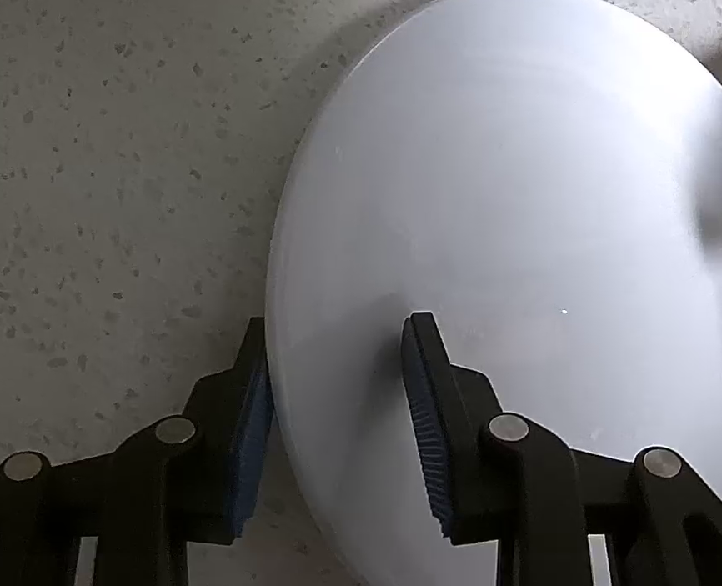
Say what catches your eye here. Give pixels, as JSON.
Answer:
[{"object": "plate", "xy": [533, 299]}]

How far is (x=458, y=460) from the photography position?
7.3 cm

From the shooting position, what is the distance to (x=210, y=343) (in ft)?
0.439

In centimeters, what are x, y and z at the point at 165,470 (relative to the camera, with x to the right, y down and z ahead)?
(-2.7, 2.6, 6.5)

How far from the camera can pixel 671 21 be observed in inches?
6.89

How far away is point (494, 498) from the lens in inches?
2.63

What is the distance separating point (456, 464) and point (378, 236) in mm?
67

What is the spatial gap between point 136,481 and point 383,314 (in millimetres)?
73

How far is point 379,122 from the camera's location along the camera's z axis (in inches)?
5.10

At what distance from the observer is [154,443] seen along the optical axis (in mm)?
69

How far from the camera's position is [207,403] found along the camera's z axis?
84 mm

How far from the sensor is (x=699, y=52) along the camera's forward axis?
19.0cm

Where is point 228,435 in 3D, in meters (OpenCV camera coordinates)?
(-0.020, 0.023, 0.077)
